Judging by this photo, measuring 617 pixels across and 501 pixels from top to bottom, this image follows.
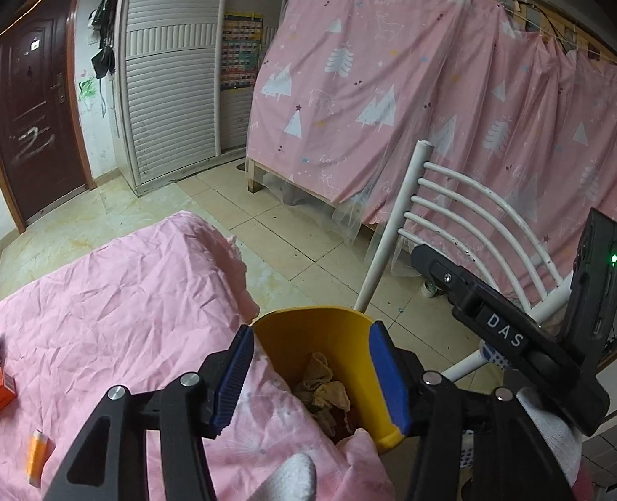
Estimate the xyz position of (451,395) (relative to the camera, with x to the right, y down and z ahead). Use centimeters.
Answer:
(4.5, 4.4, 6.2)

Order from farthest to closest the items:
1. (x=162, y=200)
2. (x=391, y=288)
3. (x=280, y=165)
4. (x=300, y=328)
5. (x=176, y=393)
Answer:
(x=162, y=200) → (x=280, y=165) → (x=391, y=288) → (x=300, y=328) → (x=176, y=393)

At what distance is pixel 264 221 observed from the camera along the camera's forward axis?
60.26 inches

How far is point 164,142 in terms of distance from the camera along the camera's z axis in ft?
5.041

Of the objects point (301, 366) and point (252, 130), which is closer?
point (301, 366)

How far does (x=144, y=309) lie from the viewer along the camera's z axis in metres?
0.190

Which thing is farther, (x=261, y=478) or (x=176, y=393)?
(x=261, y=478)

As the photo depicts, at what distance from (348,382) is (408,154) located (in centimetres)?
95.9

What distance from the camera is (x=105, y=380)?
0.139 meters

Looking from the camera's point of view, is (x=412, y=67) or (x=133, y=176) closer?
(x=412, y=67)

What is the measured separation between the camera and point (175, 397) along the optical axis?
6.2 centimetres

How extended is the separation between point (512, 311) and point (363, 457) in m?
0.150

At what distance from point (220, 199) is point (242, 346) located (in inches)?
67.09

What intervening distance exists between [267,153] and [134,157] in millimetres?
960

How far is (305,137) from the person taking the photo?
1.256 meters

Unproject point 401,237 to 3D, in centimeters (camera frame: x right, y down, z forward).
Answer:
(42.4, -6.3, 112.6)

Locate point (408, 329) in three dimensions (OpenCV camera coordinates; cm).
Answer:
(46.5, 36.0, 109.7)

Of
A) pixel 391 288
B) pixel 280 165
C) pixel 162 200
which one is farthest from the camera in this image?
pixel 162 200

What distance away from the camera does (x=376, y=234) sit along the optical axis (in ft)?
3.897

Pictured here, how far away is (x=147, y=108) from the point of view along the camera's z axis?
4.196 feet

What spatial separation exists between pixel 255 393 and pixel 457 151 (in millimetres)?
1144

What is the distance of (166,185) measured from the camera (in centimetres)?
173.0

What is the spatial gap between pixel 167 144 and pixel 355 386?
1.897 meters
